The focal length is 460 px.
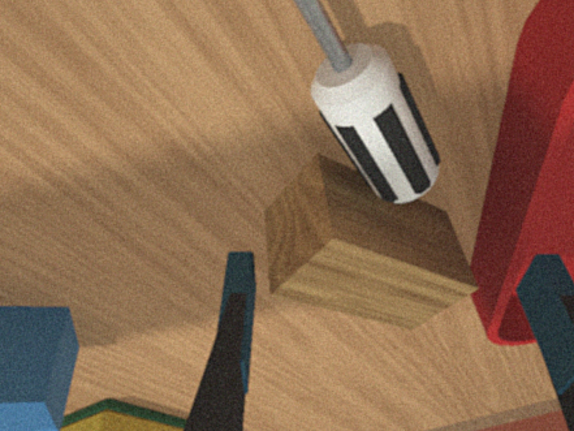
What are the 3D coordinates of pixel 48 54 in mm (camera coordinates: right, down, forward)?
(-57, -39, 110)

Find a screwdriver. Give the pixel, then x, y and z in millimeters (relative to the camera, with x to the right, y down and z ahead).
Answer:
[352, 78], at (15, -31, 101)

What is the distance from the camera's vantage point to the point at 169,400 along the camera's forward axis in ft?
0.947

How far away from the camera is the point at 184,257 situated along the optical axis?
0.177 metres

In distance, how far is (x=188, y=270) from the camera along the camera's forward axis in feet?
0.604

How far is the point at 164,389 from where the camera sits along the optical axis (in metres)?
0.275

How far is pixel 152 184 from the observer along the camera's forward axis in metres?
0.146

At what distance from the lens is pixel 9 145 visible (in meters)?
0.130

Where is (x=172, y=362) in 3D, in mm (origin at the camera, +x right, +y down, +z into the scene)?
(-60, 77, 248)

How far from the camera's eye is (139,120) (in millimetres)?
127

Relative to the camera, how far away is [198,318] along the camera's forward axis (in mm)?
214

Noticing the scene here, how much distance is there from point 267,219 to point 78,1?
8.4 centimetres

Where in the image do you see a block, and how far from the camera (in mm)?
(362, 249), 125 mm
